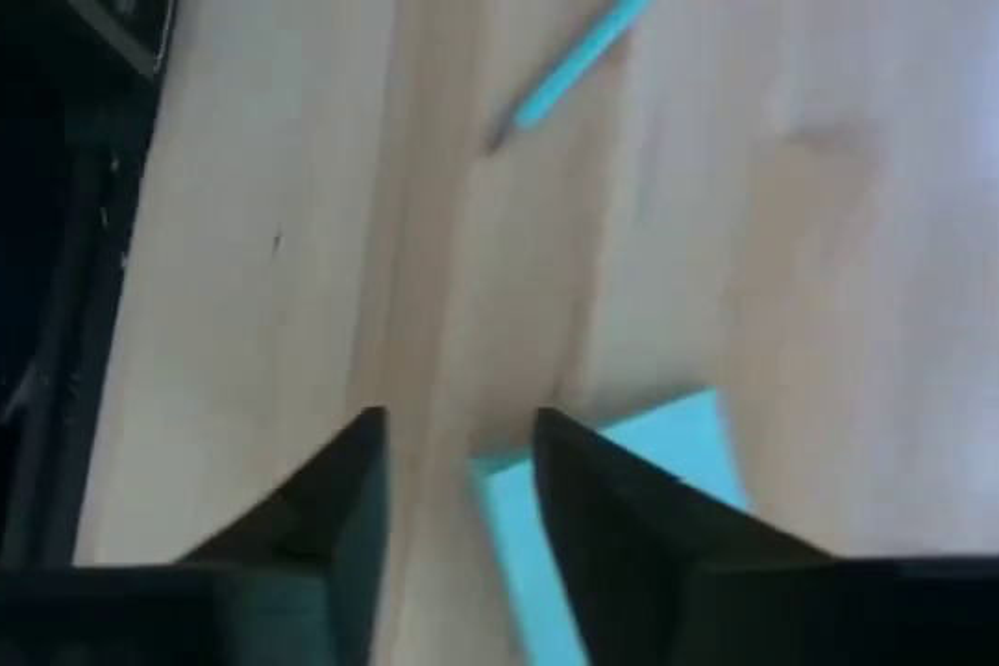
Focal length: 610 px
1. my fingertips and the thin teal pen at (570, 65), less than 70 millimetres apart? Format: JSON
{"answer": false}
